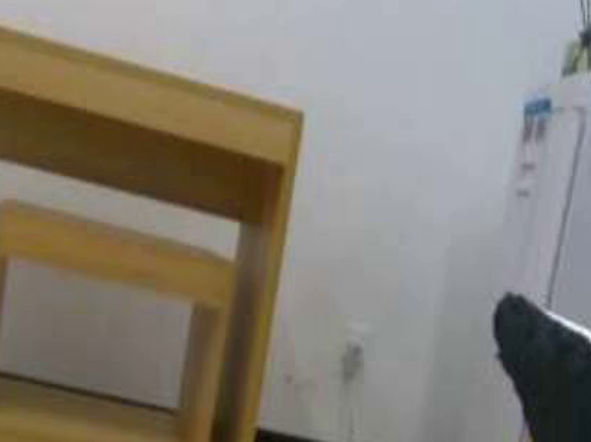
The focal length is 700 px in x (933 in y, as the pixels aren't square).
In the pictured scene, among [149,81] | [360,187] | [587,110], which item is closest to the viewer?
[149,81]

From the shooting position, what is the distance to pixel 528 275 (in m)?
1.976

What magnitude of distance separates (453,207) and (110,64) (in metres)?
1.311

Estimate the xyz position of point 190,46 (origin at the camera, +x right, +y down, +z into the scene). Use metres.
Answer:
(-0.329, -0.399, 2.159)

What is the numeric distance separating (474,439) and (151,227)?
3.466ft

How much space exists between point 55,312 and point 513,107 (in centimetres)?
156.7

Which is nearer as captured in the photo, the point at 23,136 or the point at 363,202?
the point at 23,136

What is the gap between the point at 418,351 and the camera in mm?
2416

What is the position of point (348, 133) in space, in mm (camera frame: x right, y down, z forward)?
(155, -204, 2323)

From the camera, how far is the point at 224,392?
1756mm

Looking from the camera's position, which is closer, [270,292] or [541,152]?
[270,292]

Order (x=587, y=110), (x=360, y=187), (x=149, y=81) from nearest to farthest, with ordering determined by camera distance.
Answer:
(x=149, y=81)
(x=587, y=110)
(x=360, y=187)

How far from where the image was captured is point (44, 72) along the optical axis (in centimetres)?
147.7

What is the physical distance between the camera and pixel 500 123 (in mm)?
2481

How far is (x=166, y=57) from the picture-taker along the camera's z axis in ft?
7.016

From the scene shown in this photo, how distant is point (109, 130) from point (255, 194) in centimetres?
40.5

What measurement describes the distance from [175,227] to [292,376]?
0.529 meters

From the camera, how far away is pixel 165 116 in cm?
156.4

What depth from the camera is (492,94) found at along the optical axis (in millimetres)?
2470

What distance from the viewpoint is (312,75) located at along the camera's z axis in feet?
7.484

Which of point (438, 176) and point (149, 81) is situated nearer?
point (149, 81)

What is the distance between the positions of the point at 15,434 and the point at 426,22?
161.0 centimetres

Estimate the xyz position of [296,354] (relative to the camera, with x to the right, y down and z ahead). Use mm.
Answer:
(-2, 326, 2288)
